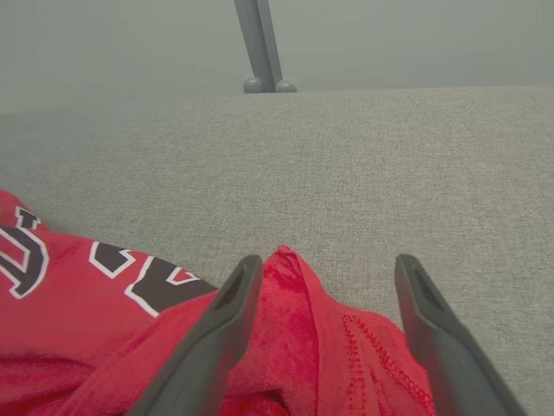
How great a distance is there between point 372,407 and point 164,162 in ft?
0.754

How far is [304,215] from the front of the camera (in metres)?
0.204

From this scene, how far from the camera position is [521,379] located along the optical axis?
120mm

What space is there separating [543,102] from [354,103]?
166 mm

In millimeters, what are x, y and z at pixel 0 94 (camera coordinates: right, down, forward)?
(-633, -258, 841)

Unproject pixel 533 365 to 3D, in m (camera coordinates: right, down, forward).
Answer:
(0.111, 0.068, 0.123)

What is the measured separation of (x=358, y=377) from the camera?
0.350 ft

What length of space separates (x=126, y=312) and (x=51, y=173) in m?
0.205

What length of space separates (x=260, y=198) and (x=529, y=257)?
0.533ft

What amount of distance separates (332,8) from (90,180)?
45.4cm

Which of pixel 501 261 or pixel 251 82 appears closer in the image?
pixel 501 261

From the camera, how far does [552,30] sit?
1.510 feet

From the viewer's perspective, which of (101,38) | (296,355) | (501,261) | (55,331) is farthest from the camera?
(101,38)

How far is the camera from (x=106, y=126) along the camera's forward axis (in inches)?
13.46

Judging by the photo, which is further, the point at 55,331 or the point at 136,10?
the point at 136,10

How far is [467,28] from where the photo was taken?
49.4cm

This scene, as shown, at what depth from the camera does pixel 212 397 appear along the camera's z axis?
68 millimetres

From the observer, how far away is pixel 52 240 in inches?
6.79

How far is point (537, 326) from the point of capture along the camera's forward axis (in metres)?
0.133

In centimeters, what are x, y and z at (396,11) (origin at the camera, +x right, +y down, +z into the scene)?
(18.5, -30.5, 50.9)

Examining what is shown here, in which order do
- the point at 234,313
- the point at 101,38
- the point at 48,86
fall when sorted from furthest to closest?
the point at 48,86 → the point at 101,38 → the point at 234,313

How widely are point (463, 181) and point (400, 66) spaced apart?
1.426ft

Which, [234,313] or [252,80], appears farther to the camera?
[252,80]
